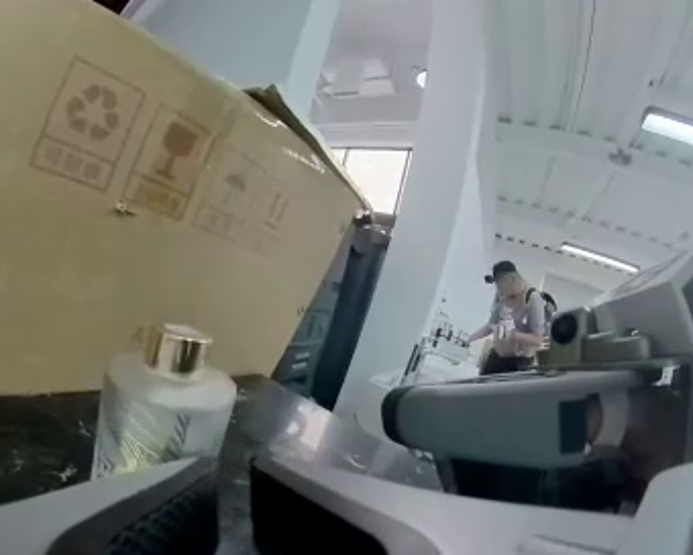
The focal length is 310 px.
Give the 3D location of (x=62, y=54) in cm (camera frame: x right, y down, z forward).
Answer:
(-14.1, -13.3, 10.3)

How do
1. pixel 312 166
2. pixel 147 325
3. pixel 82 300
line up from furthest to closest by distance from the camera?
pixel 312 166
pixel 147 325
pixel 82 300

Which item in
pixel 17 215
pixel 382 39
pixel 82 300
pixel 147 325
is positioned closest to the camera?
pixel 17 215

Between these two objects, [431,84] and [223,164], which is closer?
[223,164]

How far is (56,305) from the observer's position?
140 mm

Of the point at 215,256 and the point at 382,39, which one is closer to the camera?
the point at 215,256

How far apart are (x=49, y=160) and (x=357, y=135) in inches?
239.99

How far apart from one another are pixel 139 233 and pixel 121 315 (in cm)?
6.6

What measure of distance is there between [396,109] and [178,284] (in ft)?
18.989

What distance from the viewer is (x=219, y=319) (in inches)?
11.05

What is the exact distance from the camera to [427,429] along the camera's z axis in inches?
4.44

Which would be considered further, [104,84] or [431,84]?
[431,84]

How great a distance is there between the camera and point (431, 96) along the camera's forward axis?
139.7 centimetres

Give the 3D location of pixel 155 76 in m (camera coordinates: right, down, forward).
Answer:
(-0.109, -0.133, 0.154)

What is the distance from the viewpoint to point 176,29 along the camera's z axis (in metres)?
0.880

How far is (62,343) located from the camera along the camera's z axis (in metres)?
0.150

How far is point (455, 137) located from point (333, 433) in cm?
136.2

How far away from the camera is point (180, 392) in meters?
0.110

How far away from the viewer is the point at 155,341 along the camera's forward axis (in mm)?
115

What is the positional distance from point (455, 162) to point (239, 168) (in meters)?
1.266

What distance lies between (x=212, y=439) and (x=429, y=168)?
140.8 centimetres

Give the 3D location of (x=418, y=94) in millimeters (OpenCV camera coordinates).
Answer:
(1263, -2845, 4773)

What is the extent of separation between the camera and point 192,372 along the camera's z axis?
0.402 ft
